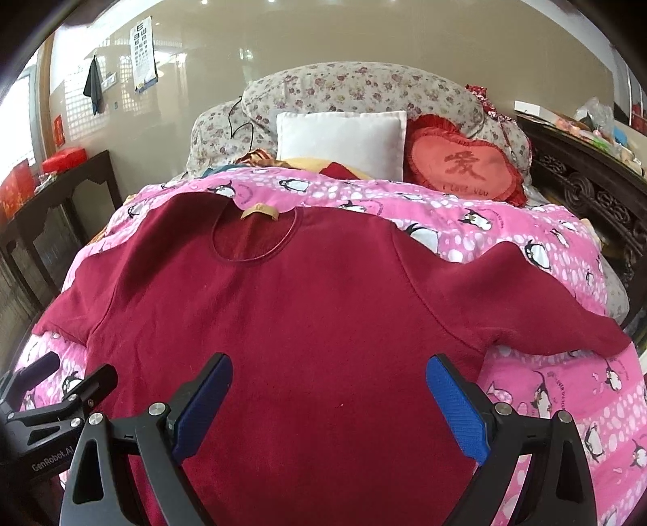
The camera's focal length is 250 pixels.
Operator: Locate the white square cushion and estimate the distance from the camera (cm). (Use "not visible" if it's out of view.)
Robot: [342, 142], 62 centimeters
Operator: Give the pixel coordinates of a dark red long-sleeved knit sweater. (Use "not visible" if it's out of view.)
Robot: [324, 332]
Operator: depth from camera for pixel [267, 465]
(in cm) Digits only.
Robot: 13
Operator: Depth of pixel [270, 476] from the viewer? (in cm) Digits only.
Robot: 13
